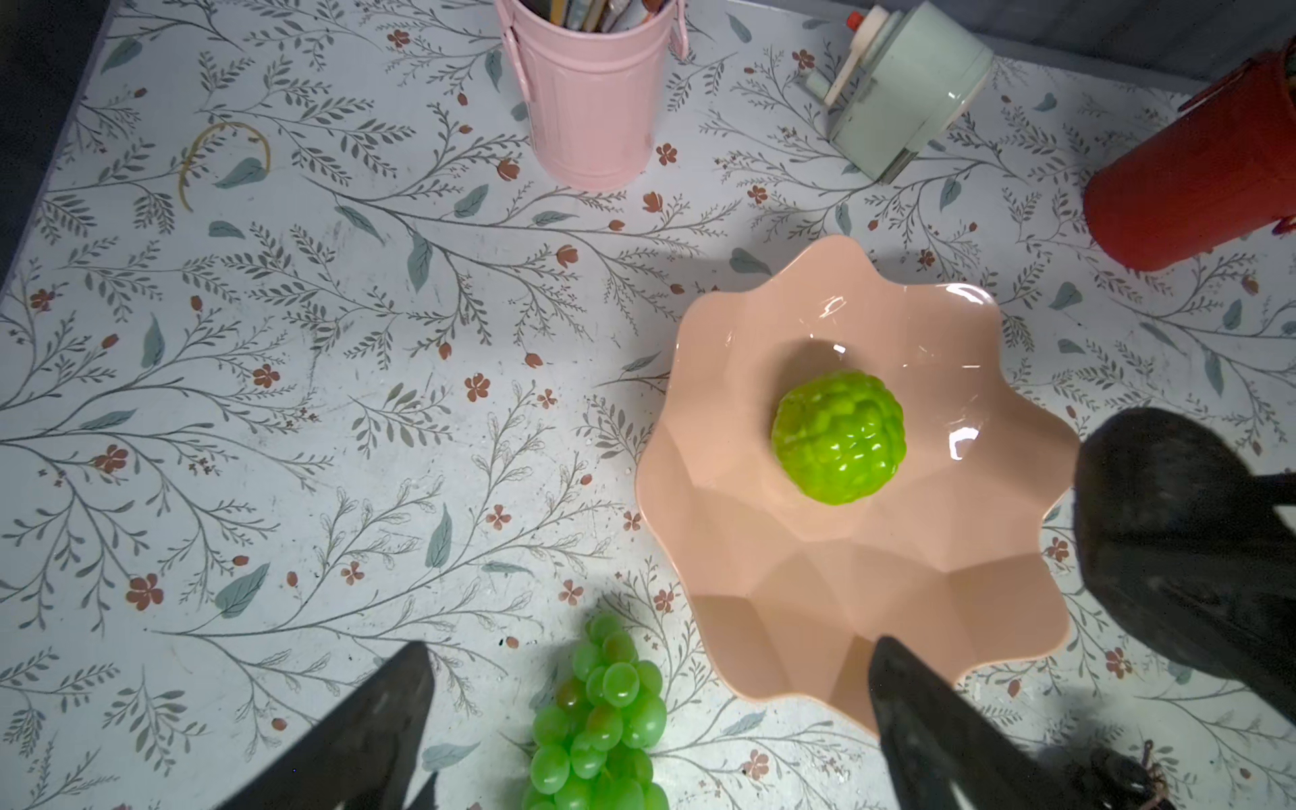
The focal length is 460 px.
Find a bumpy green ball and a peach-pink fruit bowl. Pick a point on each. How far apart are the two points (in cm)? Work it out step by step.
Bumpy green ball: pixel (839, 420), depth ≈ 24.1 cm
Peach-pink fruit bowl: pixel (920, 563), depth ≈ 28.6 cm
Offset across the image ≈ 11.1 cm
Depth offset = 28.6 - 24.1 = 4.5 cm
Straight-line distance = √(offset across the image² + depth offset²) = √(11.1² + 4.5²) = 12.0 cm
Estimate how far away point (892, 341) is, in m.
0.295
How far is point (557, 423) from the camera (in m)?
0.297
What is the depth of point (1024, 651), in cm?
24.1
